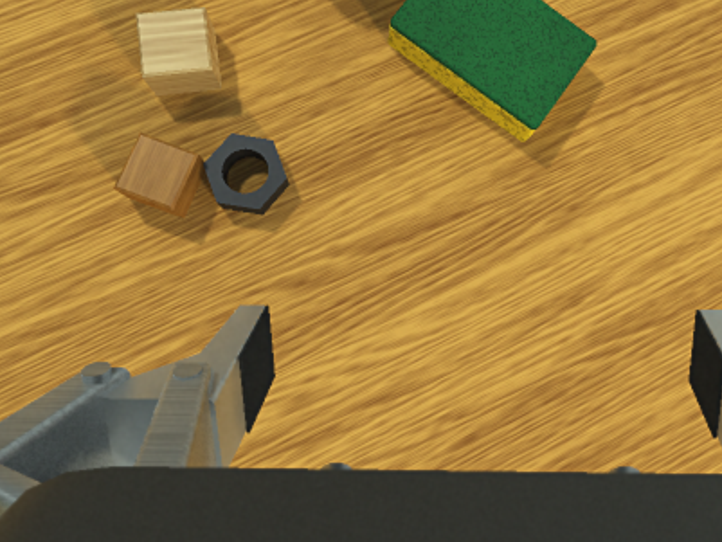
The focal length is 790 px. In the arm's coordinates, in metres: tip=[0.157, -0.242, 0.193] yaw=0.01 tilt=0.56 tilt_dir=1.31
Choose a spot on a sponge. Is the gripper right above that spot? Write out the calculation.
Sponge: at (490, 40)
Where the gripper would land: (395, 341)
Gap right in the picture: about 0.047 m
Gap up in the picture: about 0.167 m
Picture right, in the arm's axes = (cos(yaw), sin(yaw)) = (cos(0.01), sin(0.01)) = (1.000, 0.010)
Picture up, in the arm's axes = (-sin(yaw), cos(yaw)) = (-0.010, 1.000)
Move = gap right * picture right + gap up * picture up = 0.047 * (1.000, 0.010) + 0.167 * (-0.010, 1.000) = (0.045, 0.167) m
Goal = tip + move = (0.157, -0.242) + (0.045, 0.167) = (0.202, -0.075) m
Distance to move = sqrt(0.045^2 + 0.167^2) = 0.173 m
Lined up (within 0.02 m)? 0.173 >= 0.02, so no
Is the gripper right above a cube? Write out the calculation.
Cube: at (161, 175)
Where the gripper would land: (395, 341)
Gap right in the picture: about -0.124 m
Gap up in the picture: about 0.082 m
Picture right, in the arm's axes = (cos(yaw), sin(yaw)) = (cos(0.01), sin(0.01)) = (1.000, 0.010)
Picture up, in the arm's axes = (-sin(yaw), cos(yaw)) = (-0.010, 1.000)
Move = gap right * picture right + gap up * picture up = -0.124 * (1.000, 0.010) + 0.082 * (-0.010, 1.000) = (-0.125, 0.081) m
Goal = tip + move = (0.157, -0.242) + (-0.125, 0.081) = (0.032, -0.161) m
Distance to move = sqrt((-0.125)^2 + 0.081^2) = 0.149 m
Lined up (within 0.02 m)? 0.149 >= 0.02, so no
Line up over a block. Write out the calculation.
Block: at (179, 51)
Where the gripper would land: (395, 341)
Gap right in the picture: about -0.120 m
Gap up in the picture: about 0.148 m
Picture right, in the arm's axes = (cos(yaw), sin(yaw)) = (cos(0.01), sin(0.01)) = (1.000, 0.010)
Picture up, in the arm's axes = (-sin(yaw), cos(yaw)) = (-0.010, 1.000)
Move = gap right * picture right + gap up * picture up = -0.120 * (1.000, 0.010) + 0.148 * (-0.010, 1.000) = (-0.121, 0.147) m
Goal = tip + move = (0.157, -0.242) + (-0.121, 0.147) = (0.036, -0.095) m
Distance to move = sqrt((-0.121)^2 + 0.147^2) = 0.190 m
Lined up before moving (within 0.02 m)? 0.190 >= 0.02, so no
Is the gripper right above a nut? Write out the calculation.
Nut: at (234, 153)
Where the gripper would land: (395, 341)
Gap right in the picture: about -0.091 m
Gap up in the picture: about 0.099 m
Picture right, in the arm's axes = (cos(yaw), sin(yaw)) = (cos(0.01), sin(0.01)) = (1.000, 0.010)
Picture up, in the arm's axes = (-sin(yaw), cos(yaw)) = (-0.010, 1.000)
Move = gap right * picture right + gap up * picture up = -0.091 * (1.000, 0.010) + 0.099 * (-0.010, 1.000) = (-0.092, 0.098) m
Goal = tip + move = (0.157, -0.242) + (-0.092, 0.098) = (0.065, -0.144) m
Distance to move = sqrt((-0.092)^2 + 0.098^2) = 0.134 m
Lined up (within 0.02 m)? 0.134 >= 0.02, so no
